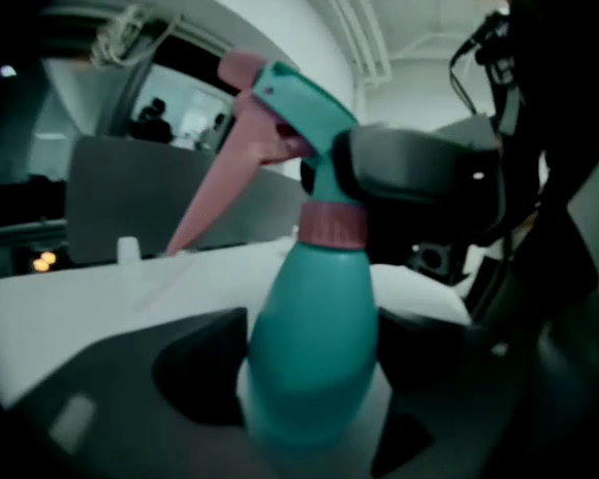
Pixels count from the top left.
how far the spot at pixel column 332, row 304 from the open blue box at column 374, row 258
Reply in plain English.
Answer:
I can't tell, because I don't see any open blue box.
